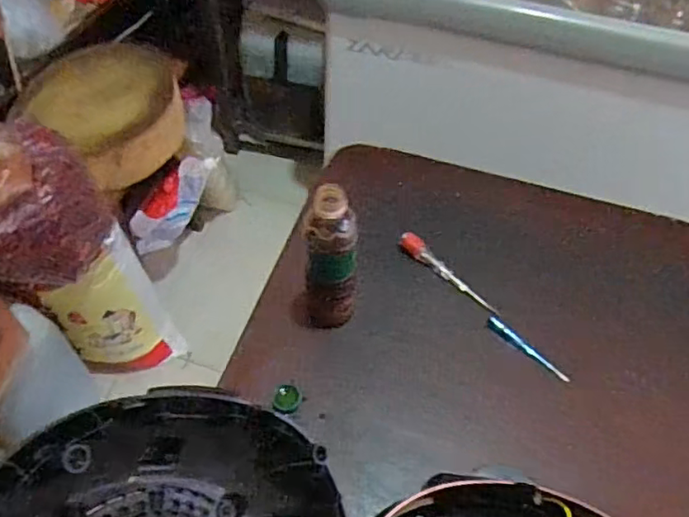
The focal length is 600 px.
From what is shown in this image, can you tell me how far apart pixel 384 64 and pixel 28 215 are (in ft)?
2.554

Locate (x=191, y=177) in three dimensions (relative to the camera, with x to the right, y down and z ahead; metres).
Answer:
(-0.415, -0.217, 1.609)

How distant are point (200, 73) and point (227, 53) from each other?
0.671 feet

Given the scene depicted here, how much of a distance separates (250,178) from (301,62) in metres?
0.411

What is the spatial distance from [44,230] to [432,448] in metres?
0.803

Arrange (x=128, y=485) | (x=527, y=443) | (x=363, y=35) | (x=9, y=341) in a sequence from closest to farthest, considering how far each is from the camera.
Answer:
(x=128, y=485) → (x=527, y=443) → (x=9, y=341) → (x=363, y=35)

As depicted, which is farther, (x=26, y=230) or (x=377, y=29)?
(x=377, y=29)

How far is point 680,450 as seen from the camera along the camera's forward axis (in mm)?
674

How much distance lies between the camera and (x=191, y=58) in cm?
202.8

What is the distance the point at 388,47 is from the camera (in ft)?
4.240

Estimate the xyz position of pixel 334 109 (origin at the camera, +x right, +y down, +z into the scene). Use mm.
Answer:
(-24, -355, 1426)

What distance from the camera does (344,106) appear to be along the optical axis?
1.387 metres

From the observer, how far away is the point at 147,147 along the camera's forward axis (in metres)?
1.380

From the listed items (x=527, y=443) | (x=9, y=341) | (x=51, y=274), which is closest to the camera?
(x=527, y=443)

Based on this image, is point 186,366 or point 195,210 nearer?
point 186,366

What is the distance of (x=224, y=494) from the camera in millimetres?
412

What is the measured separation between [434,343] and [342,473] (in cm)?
19.8

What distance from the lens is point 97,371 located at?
1398mm

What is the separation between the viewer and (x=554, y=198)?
937mm

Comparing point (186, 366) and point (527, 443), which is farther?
point (186, 366)

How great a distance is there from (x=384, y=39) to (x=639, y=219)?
0.663 m

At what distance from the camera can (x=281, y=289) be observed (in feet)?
2.486

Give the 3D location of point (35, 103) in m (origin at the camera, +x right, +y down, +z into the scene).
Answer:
(-0.750, -0.376, 1.440)
